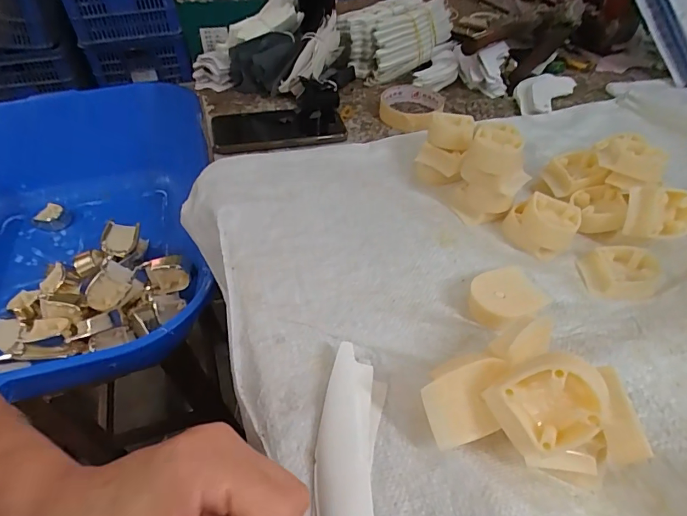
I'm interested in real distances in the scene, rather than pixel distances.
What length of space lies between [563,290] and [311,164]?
29.5 centimetres

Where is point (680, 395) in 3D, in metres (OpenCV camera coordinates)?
(0.240, 0.098, 0.312)

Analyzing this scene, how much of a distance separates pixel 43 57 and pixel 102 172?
3.591 feet

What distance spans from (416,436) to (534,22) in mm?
738

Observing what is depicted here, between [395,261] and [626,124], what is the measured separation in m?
0.400

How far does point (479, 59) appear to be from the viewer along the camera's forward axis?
67.5 cm

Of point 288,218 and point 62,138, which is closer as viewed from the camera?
point 288,218

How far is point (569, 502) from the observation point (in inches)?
10.65

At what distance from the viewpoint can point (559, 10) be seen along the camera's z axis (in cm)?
74.2

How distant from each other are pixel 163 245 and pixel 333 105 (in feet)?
1.276

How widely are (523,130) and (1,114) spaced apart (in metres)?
0.882

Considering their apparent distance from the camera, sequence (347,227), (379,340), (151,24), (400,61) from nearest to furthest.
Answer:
(379,340)
(347,227)
(400,61)
(151,24)

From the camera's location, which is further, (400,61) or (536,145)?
(400,61)

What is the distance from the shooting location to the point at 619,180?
0.442 m

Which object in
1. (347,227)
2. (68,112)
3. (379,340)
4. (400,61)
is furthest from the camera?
(68,112)

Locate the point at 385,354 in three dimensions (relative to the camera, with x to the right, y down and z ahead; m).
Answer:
(0.033, 0.075, 0.339)

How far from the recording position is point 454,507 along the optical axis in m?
0.266

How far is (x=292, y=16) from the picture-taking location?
629 mm

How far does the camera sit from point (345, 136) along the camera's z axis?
556mm

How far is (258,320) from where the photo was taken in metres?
0.363

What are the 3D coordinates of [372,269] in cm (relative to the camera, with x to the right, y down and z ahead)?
(2.7, 1.1, 40.4)

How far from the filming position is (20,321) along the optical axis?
1.961 ft

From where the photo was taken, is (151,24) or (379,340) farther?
(151,24)
